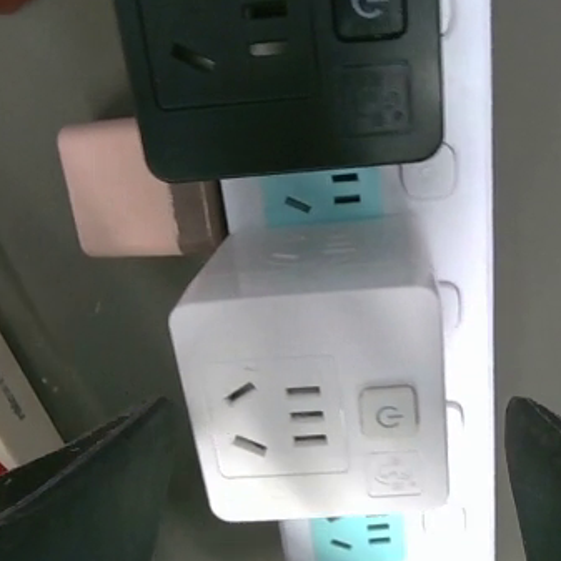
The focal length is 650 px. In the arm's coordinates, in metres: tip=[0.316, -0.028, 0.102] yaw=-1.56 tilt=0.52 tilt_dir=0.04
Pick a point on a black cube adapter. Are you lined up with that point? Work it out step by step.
Black cube adapter: at (282, 32)
Going straight down, the gripper lands at: (338, 408)
Error right in the picture ≈ -0.010 m
Error up in the picture ≈ 0.078 m
Picture right, in the arm's axes = (cos(yaw), sin(yaw)) = (cos(-1.56), sin(-1.56)) = (0.011, -1.000)
Picture up, in the arm's axes = (-sin(yaw), cos(yaw)) = (1.000, 0.011)
Move = error right × picture right + error up × picture up = -0.010 × (0.011, -1.000) + 0.078 × (1.000, 0.011) = (0.078, 0.011) m
Target = tip + move = (0.316, -0.028) + (0.078, 0.011) = (0.394, -0.017) m
Length of the move = √(0.078² + 0.011²) = 0.079 m
Lined up (within 0.02 m)? 0.079 ≥ 0.02, so no
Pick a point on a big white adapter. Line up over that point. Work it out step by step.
Big white adapter: at (308, 327)
Going straight down, the gripper lands at: (338, 408)
Error right in the picture ≈ -0.007 m
Error up in the picture ≈ 0.020 m
Picture right, in the arm's axes = (cos(yaw), sin(yaw)) = (cos(-1.56), sin(-1.56)) = (0.011, -1.000)
Picture up, in the arm's axes = (-sin(yaw), cos(yaw)) = (1.000, 0.011)
Move = error right × picture right + error up × picture up = -0.007 × (0.011, -1.000) + 0.020 × (1.000, 0.011) = (0.020, 0.007) m
Target = tip + move = (0.316, -0.028) + (0.020, 0.007) = (0.336, -0.021) m
Length of the move = √(0.020² + 0.007²) = 0.021 m
Lined up before the move (within 0.02 m)? 0.021 ≥ 0.02, so no
